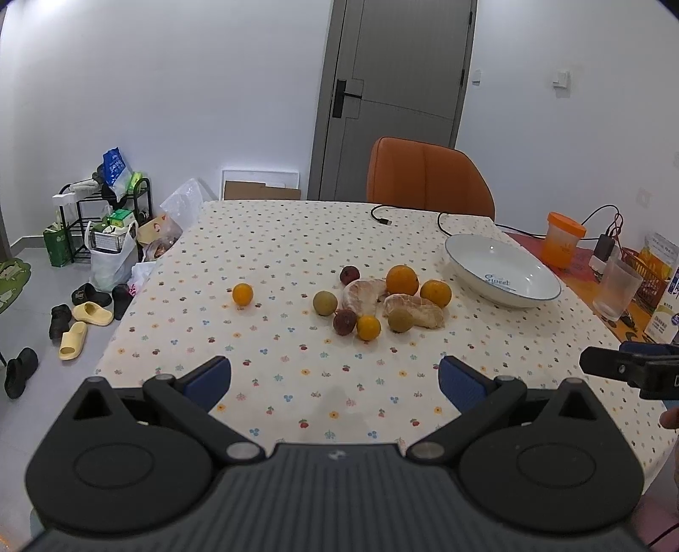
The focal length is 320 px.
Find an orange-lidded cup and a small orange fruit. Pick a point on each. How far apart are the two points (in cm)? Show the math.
Orange-lidded cup: at (564, 232), depth ≈ 56.0 cm
Small orange fruit: at (402, 278), depth ≈ 37.5 cm
Difference across the image ≈ 43.8 cm
Depth difference = 56.0 - 37.5 = 18.5 cm
Distance = √(difference across the image² + depth difference²) = √(43.8² + 18.5²) = 47.5 cm
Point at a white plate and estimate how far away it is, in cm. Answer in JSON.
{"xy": [503, 273], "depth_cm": 49.5}
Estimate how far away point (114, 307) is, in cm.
132.2
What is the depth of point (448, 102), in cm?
166.0
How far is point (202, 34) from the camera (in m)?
1.247
